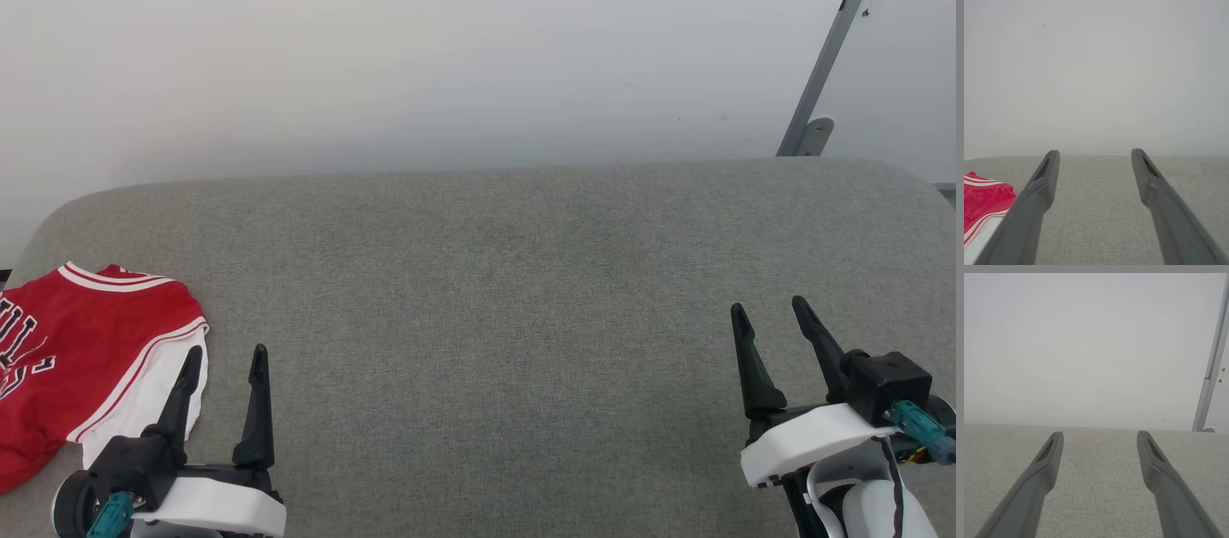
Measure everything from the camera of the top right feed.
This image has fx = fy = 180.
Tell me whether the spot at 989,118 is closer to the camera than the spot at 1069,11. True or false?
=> false
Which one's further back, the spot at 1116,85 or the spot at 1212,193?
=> spot at 1116,85
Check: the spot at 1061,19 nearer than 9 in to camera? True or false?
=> false
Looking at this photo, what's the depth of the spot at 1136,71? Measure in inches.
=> 20.0
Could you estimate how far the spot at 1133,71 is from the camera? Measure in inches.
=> 20.0
